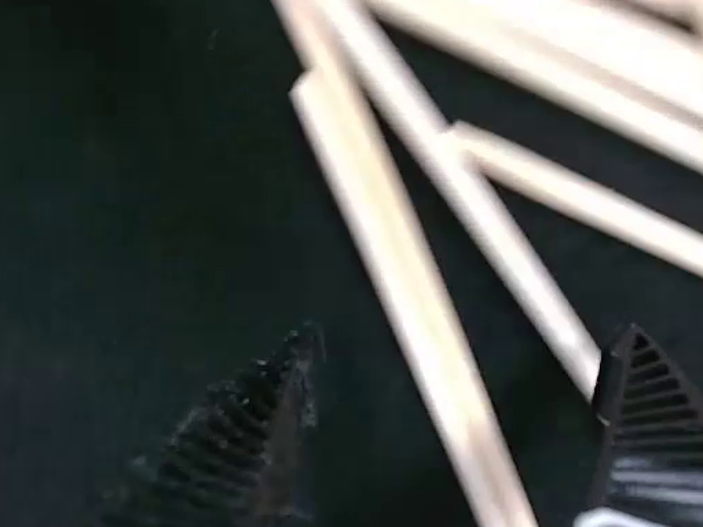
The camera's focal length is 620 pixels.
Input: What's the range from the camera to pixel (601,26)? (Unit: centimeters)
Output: about 12.6 cm
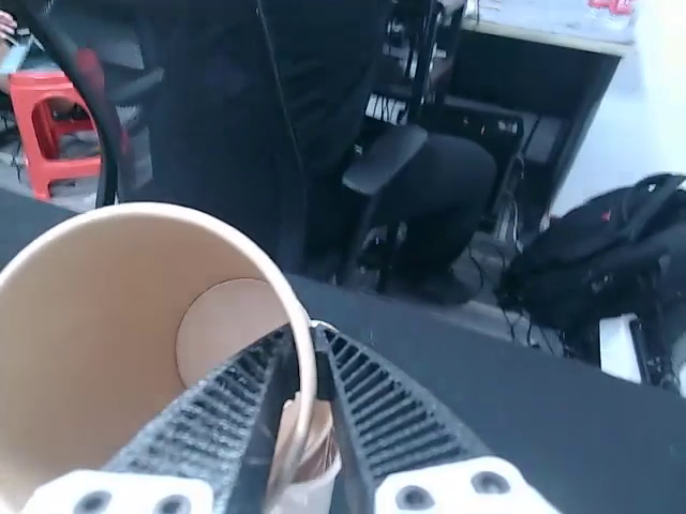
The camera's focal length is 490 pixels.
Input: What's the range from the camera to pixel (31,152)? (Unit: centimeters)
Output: about 154.9 cm
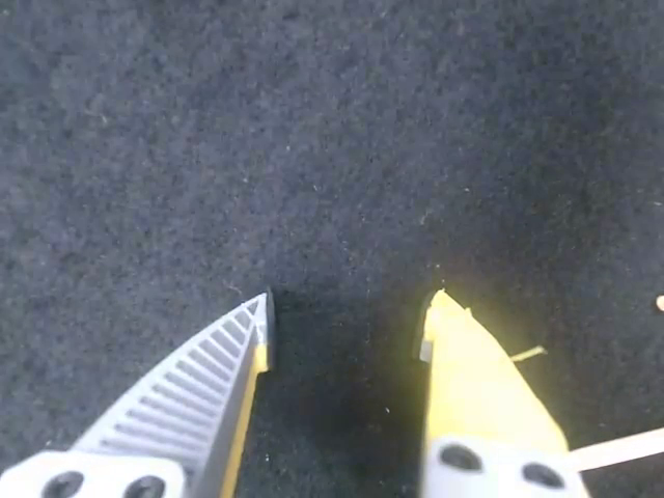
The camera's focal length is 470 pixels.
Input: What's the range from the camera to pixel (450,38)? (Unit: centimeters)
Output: about 12.1 cm
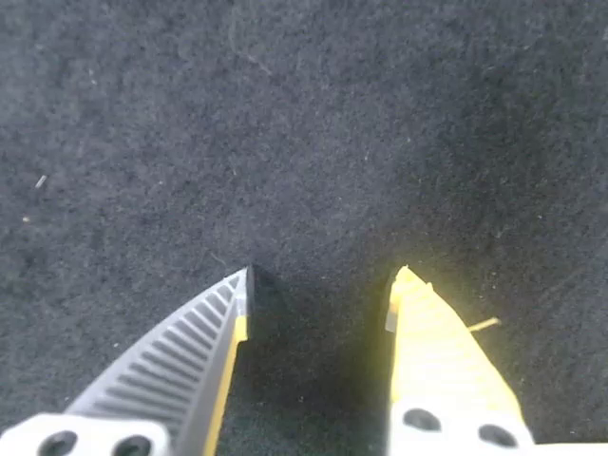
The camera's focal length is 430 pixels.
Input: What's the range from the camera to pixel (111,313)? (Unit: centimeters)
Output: about 12.5 cm
